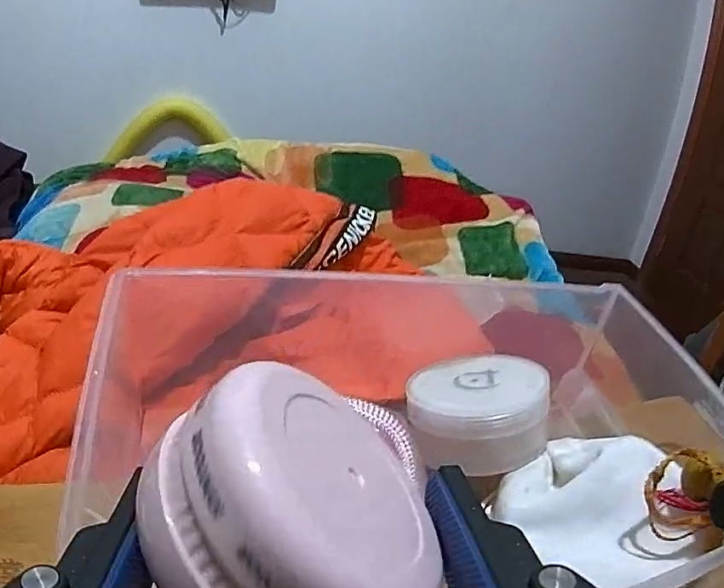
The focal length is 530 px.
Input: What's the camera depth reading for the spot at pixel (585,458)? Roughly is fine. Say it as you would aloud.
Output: one hundred ninety millimetres
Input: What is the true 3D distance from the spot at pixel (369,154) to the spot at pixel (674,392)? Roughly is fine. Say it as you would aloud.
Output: eight hundred twelve millimetres
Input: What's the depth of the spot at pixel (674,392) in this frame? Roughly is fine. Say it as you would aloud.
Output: two hundred twenty-two millimetres
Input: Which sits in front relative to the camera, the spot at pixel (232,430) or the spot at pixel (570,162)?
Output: the spot at pixel (232,430)
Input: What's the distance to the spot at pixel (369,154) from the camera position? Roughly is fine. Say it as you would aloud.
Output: nine hundred sixty-one millimetres
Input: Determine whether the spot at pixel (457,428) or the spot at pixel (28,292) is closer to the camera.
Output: the spot at pixel (457,428)
